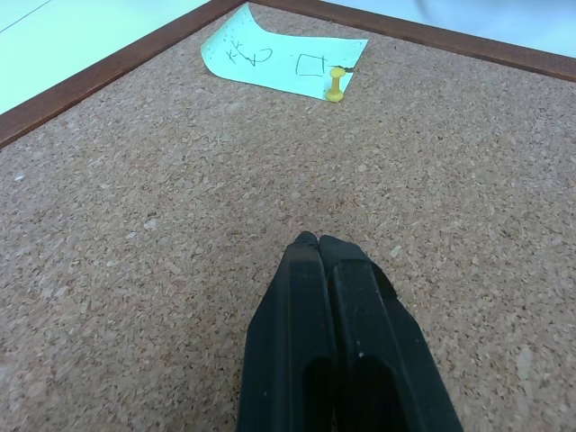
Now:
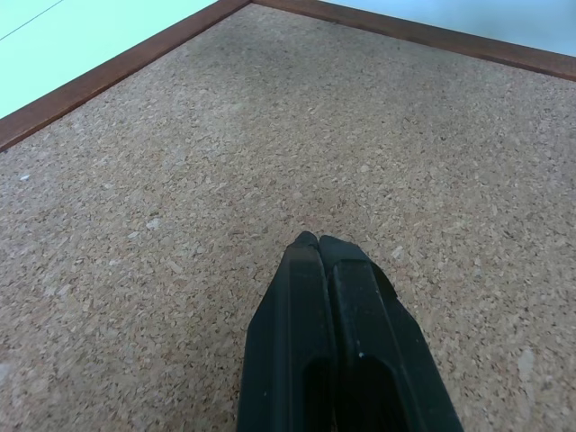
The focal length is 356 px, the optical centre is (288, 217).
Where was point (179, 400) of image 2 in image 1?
[179, 401]
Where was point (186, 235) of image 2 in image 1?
[184, 235]
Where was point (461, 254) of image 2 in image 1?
[459, 253]
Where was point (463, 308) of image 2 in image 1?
[462, 307]
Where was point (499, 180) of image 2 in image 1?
[495, 179]
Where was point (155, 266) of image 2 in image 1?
[153, 267]
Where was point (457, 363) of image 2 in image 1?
[456, 361]
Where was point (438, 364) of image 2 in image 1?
[438, 363]
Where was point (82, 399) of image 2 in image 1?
[81, 401]
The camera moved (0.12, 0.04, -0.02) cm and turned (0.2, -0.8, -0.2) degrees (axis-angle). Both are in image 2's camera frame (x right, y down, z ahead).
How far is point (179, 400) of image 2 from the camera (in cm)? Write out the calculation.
Same point in image 1: (179, 401)
Lens distortion: small
Corrected for the turn = (179, 401) rotated by (-0.2, 0.8, 0.2) degrees = (184, 401)
Shift in x = 184 - 179 = 5 px, too small to triangulate
Depth ≈ 8.5 cm
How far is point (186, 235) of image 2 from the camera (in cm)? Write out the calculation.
Same point in image 1: (184, 235)
Lens distortion: small
Corrected for the turn = (184, 235) rotated by (-0.2, 0.8, 0.2) degrees = (189, 236)
Shift in x = 189 - 186 = 3 px, too small to triangulate
Depth ≈ 11.4 cm
